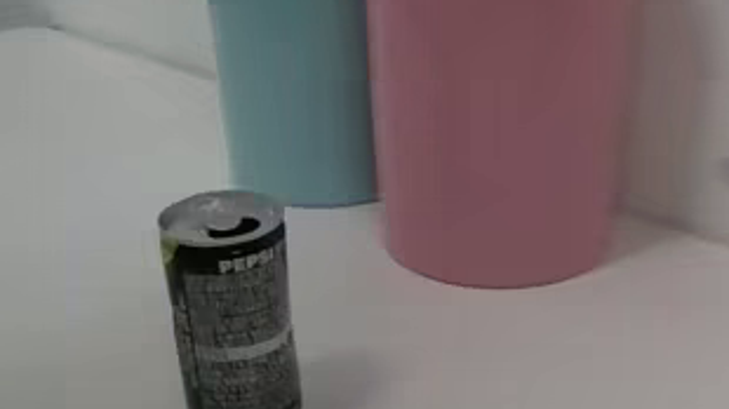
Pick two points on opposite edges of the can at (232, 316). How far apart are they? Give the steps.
Physical span ≈ 4.9 cm
Edges: (173, 322), (290, 311)
Span in pixels = √((290 - 173)² + (322 - 311)²) = 118 px
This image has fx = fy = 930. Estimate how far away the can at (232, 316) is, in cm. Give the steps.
Depth = focal length · physical span / span in pixels = 930 · 4.9 / 118 = 38.6 cm
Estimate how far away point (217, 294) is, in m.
0.378
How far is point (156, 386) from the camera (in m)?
0.454
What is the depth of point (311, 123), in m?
0.619
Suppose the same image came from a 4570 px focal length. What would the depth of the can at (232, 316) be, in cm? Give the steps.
Depth = focal length · physical span / span in pixels = 4570 · 4.9 / 118 = 189.8 cm
